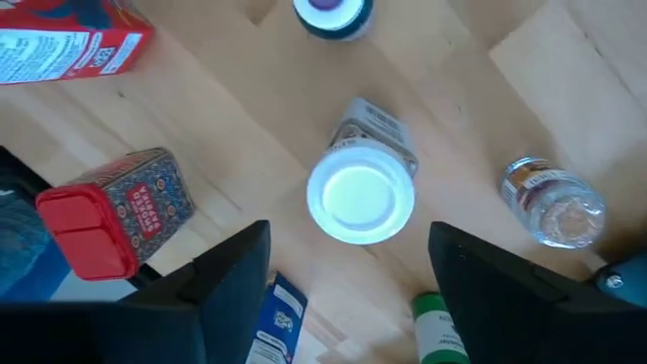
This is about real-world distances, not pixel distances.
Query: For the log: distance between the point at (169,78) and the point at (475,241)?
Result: 234 millimeters
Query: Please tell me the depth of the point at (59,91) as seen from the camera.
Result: 257 millimeters
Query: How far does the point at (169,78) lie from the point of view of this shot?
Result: 240 millimeters
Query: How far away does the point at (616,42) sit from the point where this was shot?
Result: 192 millimeters
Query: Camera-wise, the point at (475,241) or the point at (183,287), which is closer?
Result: The point at (183,287)
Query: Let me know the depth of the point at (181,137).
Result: 257 millimeters
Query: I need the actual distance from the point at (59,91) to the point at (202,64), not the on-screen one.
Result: 126 millimeters
